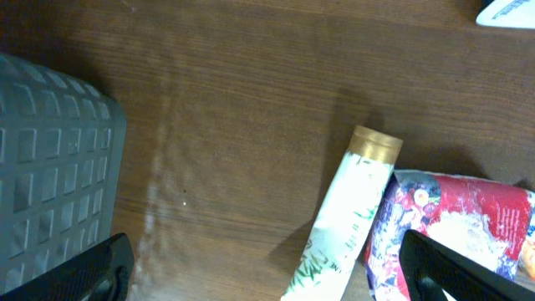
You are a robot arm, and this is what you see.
How far off are the gripper fingertips from the grey basket at (x=62, y=121)?
Distance is 21.8 cm.
